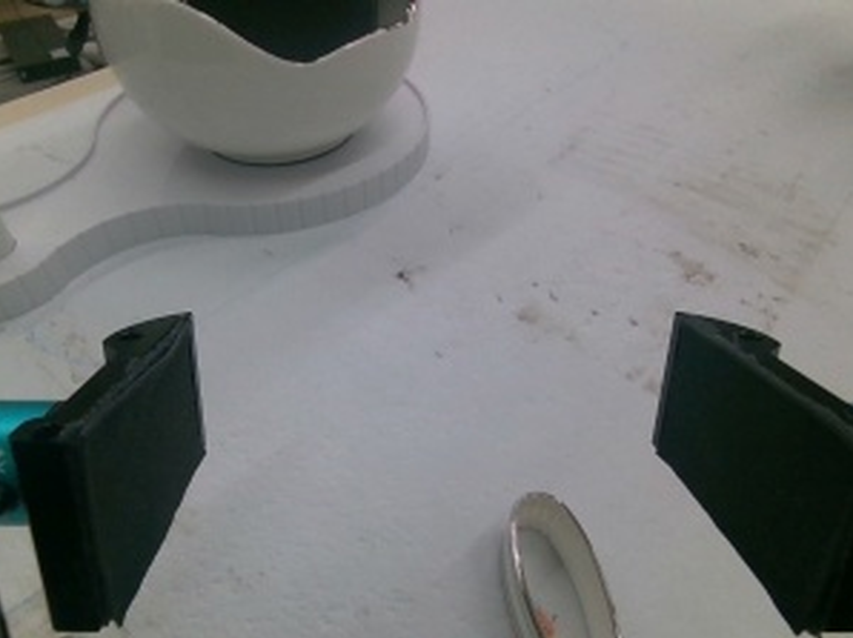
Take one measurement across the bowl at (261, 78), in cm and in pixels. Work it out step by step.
True size ≈ 11.2 cm
Edges: (121, 81), (399, 81)
Size in pixels = 399 − 121 = 278 px
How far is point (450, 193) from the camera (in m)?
0.29
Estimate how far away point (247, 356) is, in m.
0.22
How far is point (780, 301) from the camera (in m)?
0.24
